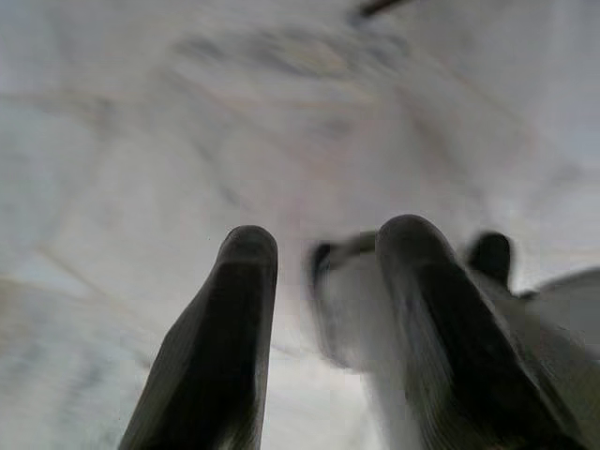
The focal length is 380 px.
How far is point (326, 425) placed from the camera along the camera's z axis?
63.4 cm

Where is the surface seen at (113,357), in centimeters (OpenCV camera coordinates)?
(-31.8, 22.2, 63.2)

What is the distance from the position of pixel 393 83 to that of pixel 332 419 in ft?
1.852

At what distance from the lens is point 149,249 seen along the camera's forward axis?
635mm

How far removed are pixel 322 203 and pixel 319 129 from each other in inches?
4.76

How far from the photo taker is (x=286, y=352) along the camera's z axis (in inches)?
24.90

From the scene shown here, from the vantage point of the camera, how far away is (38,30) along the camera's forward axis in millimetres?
841

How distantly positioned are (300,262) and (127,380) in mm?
351

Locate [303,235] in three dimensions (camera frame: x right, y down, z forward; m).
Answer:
(-0.001, 0.018, 0.628)

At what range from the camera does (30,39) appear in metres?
0.843

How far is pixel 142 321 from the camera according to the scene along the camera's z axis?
62.9cm

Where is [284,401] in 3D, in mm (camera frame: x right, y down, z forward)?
(-32, 296, 635)

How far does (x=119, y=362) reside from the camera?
24.86 inches

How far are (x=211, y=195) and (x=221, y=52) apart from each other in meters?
0.240

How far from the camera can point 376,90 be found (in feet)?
2.032

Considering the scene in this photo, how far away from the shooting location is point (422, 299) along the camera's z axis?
69 mm

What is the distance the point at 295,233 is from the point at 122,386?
387 millimetres

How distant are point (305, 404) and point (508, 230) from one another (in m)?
0.442
